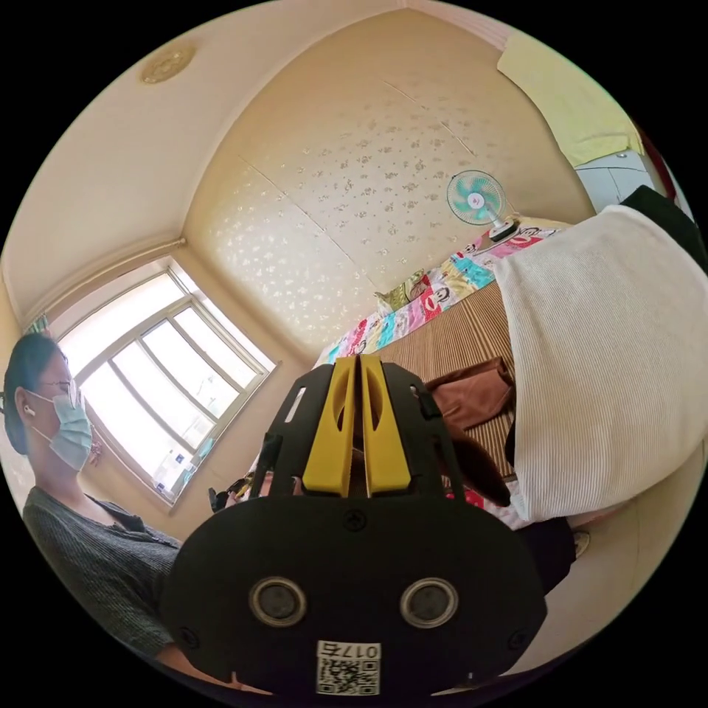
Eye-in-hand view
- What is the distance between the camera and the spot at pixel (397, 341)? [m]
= 1.133
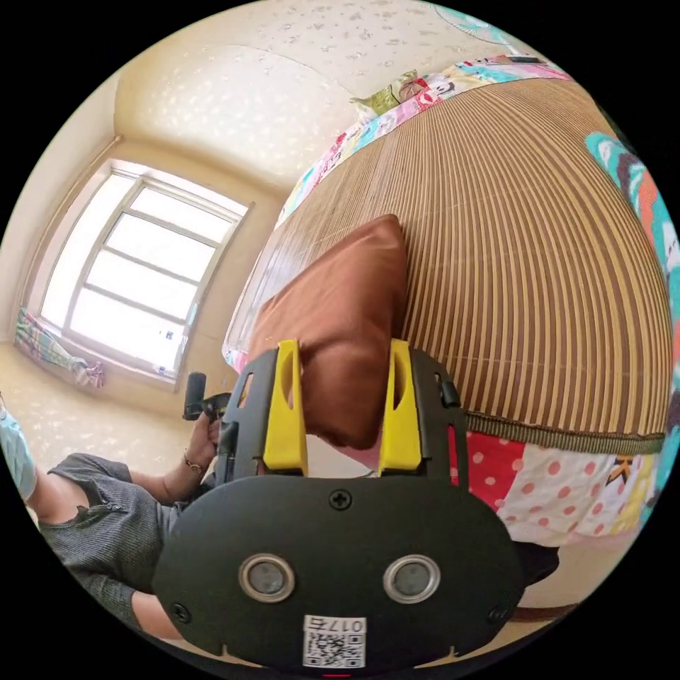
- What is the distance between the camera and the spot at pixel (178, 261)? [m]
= 1.417
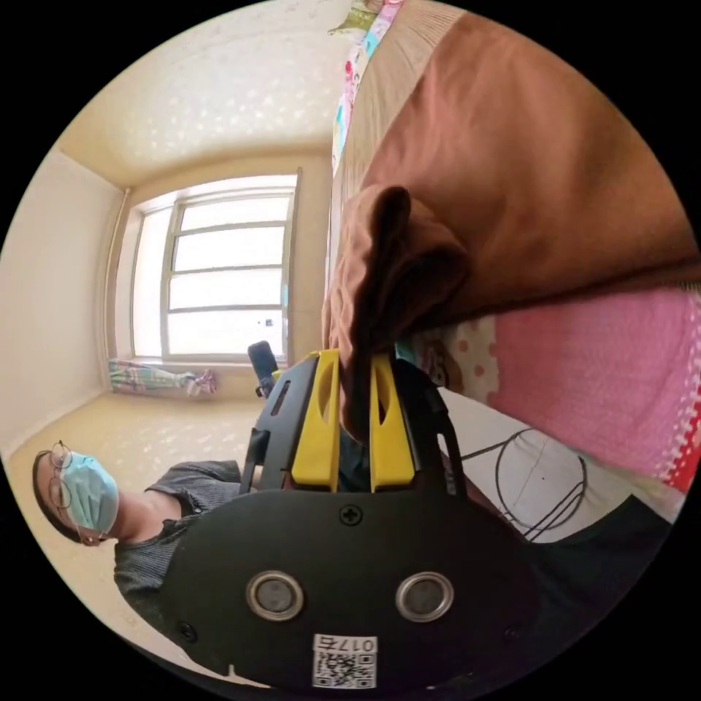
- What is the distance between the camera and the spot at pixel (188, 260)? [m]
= 1.555
